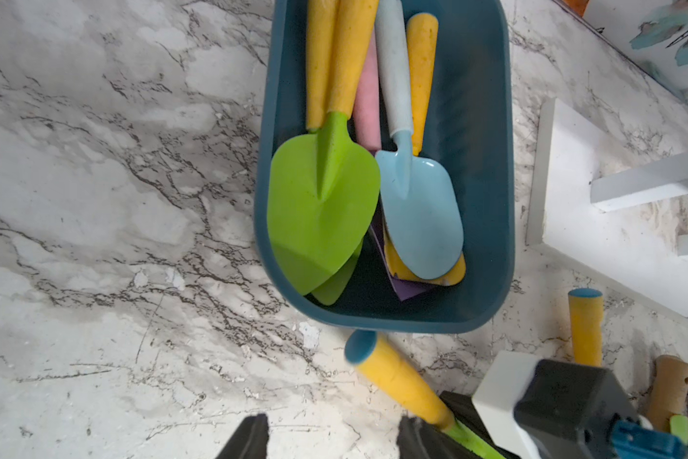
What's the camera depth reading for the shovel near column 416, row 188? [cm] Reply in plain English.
In this image, the depth of the shovel near column 416, row 188 is roughly 23.7 centimetres.
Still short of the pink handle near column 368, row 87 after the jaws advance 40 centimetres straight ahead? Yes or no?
No
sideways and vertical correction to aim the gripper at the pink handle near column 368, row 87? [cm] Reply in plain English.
The planar move that aligns the end effector with the pink handle near column 368, row 87 is 2.6 centimetres to the right and 7.8 centimetres up.
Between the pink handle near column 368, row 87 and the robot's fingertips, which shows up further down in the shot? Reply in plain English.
In the shot, the robot's fingertips appear further down.
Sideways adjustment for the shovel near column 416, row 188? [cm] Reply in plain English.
The lateral offset of the shovel near column 416, row 188 from the gripper fingertips is 6.2 centimetres to the right.
